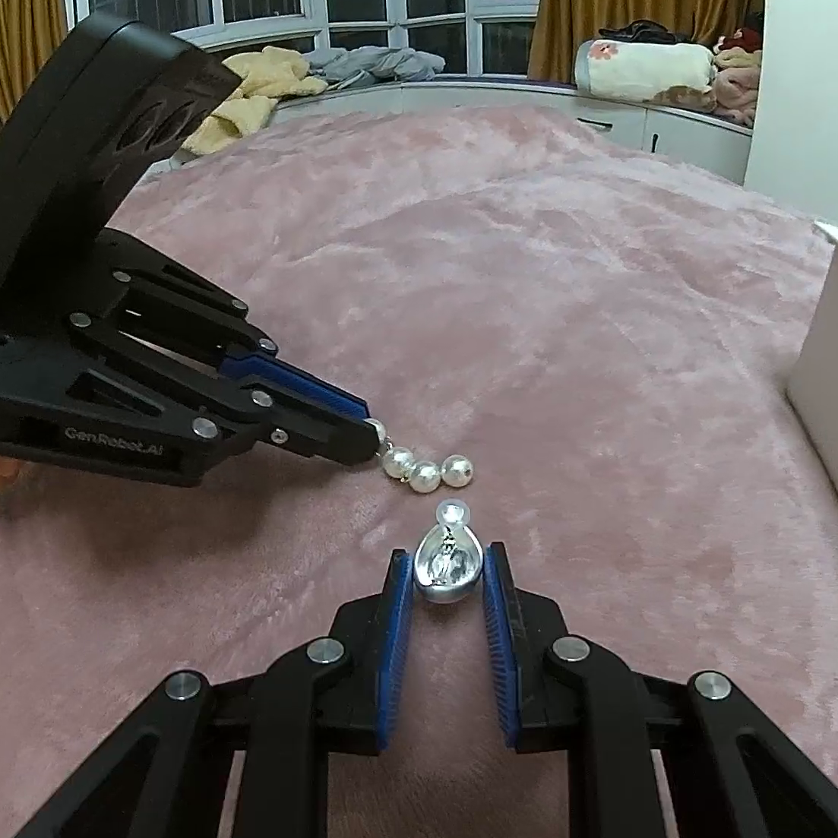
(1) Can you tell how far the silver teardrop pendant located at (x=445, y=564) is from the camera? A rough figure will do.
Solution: It's roughly 0.12 metres from the lens.
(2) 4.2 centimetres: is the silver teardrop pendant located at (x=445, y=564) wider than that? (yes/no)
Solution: no
